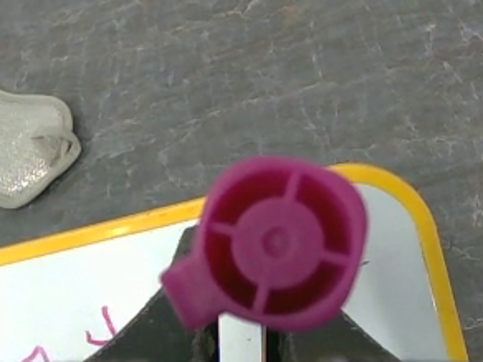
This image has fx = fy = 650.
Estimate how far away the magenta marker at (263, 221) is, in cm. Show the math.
True size ≈ 1.8 cm
Endpoints: (262, 322), (265, 157)
Apparent size = √((265 - 262)² + (322 - 157)²) = 165 px
Depth = focal length × true size / apparent size = 650 × 1.8 / 165 = 7.1 cm
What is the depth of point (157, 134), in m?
0.467
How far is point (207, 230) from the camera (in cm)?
7.1
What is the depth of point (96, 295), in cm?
22.2
